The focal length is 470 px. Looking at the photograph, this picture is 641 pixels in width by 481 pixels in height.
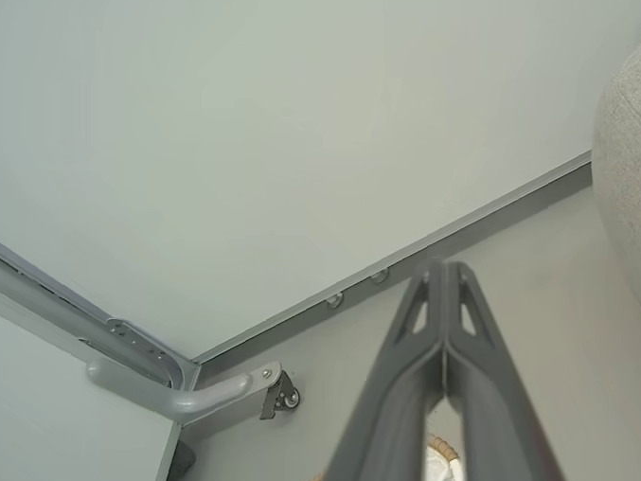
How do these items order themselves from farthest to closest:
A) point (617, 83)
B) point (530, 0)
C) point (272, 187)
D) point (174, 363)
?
1. point (174, 363)
2. point (272, 187)
3. point (530, 0)
4. point (617, 83)

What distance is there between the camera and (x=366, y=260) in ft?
2.549

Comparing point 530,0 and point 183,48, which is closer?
point 530,0

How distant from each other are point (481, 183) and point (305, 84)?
289 mm

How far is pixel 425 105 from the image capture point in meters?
0.602

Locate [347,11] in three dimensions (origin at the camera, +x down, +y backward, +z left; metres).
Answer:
(-0.267, -0.542, -0.032)

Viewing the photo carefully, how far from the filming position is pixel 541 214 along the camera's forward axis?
709 millimetres

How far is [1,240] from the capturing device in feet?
2.593

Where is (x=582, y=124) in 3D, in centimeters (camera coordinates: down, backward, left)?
(-16.6, -59.6, -36.9)

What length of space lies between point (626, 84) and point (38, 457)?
77.9 centimetres

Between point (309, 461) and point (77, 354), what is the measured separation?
375mm

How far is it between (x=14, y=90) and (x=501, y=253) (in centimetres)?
68.6

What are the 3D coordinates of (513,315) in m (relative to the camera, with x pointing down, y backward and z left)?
(0.107, -0.616, -0.270)

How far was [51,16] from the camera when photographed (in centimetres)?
57.6

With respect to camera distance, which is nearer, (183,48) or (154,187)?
(183,48)

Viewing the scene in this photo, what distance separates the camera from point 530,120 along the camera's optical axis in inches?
23.61

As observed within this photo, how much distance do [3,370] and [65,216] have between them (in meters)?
0.218

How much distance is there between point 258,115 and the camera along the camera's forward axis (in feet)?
2.078

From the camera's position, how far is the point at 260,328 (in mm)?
892

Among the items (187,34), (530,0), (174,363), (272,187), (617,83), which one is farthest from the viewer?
(174,363)

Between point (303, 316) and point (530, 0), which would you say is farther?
point (303, 316)

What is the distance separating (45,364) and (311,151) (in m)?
0.470

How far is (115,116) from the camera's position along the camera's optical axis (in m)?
0.650
